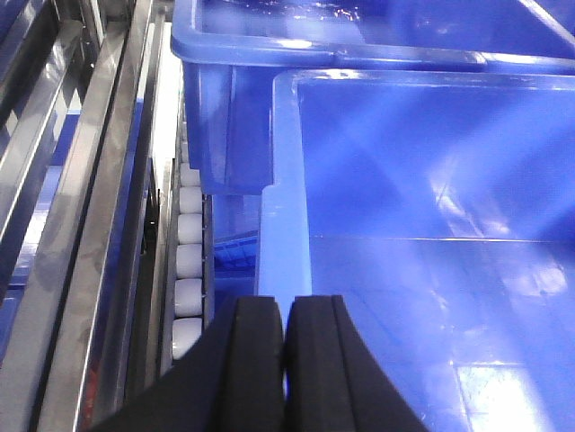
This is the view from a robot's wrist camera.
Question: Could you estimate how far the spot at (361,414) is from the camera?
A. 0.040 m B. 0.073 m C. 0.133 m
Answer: B. 0.073 m

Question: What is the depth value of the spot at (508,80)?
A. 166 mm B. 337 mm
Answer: B. 337 mm

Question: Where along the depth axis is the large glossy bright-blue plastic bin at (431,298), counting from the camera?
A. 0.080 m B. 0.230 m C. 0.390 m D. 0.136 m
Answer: C. 0.390 m

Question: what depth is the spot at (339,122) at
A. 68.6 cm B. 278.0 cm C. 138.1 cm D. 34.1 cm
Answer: D. 34.1 cm

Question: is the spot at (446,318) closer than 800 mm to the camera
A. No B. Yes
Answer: B. Yes

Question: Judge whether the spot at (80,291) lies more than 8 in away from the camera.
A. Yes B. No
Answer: A. Yes

